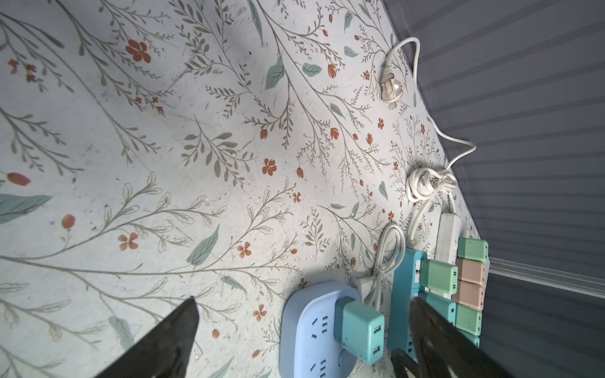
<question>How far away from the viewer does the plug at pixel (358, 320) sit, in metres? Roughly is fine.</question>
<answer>0.21 m.</answer>
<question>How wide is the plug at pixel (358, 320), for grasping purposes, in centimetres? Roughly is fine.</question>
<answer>5 cm.</answer>
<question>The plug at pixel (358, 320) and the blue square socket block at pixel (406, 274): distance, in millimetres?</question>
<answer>183 mm.</answer>
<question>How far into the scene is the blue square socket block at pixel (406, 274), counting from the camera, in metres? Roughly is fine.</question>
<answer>0.35 m.</answer>
